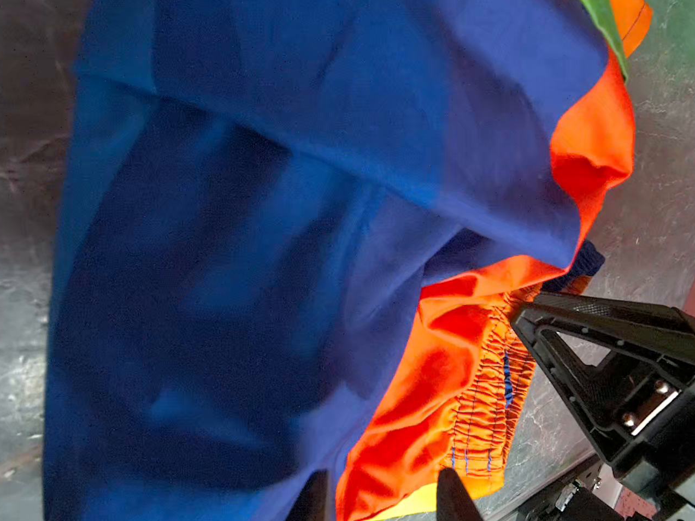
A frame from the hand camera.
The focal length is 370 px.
1. From the camera, how far is the spot at column 326, row 108? [millimeters] No need to be exact. Leave out the unit.
89
2. Need the camera-distance difference: the spot at column 39, row 476 minus the spot at column 59, row 138. [millimeters] No need to be exact. Leave out the unit.
20
3. Please report the distance between the lens and the spot at column 647, row 453. [millimeters] No need to be exact. Leave out the unit.
150
4. Compute the norm of the vector from the spot at column 39, row 476 to the spot at column 681, row 190. [millimeters] No need to be exact. Leave out the unit.
559
5. Please tell me whether the spot at column 484, row 412 or the spot at column 327, row 501 is farther from the camera.
spot at column 484, row 412
6. Estimate how far from the lens the spot at column 681, row 190 is. [millimeters] No need to be exact. Leave out the unit.
382
